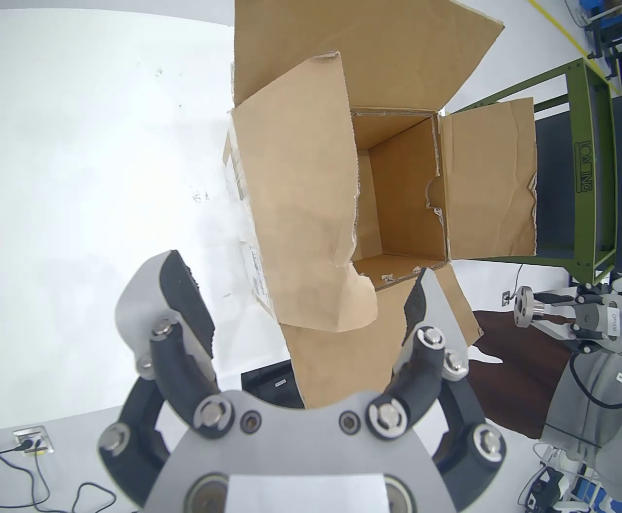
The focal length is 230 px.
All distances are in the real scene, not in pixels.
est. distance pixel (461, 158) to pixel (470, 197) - 0.06 m
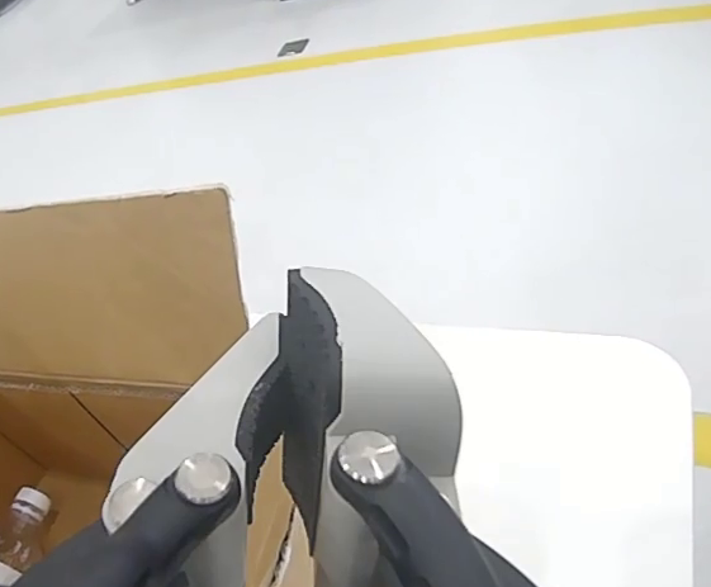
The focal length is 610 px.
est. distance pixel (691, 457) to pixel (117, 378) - 0.39 m
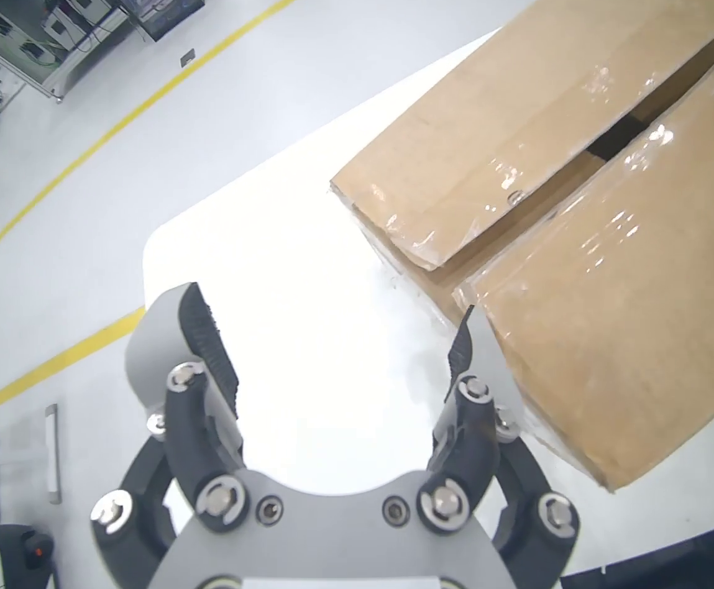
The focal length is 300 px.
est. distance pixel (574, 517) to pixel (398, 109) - 0.47 m
